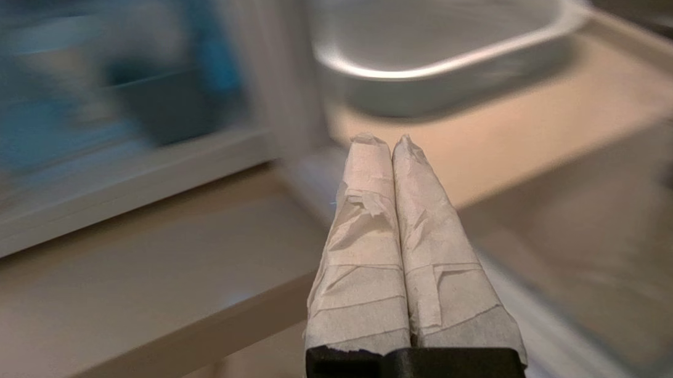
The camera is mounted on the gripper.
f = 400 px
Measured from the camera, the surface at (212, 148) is 15 in away.
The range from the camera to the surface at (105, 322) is 13 in.
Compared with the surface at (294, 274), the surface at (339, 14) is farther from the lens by 12 in.
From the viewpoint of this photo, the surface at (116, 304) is 13 in away.
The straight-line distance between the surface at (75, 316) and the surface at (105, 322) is 1 in.
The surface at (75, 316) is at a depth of 13 in.
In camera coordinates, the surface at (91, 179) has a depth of 15 in.
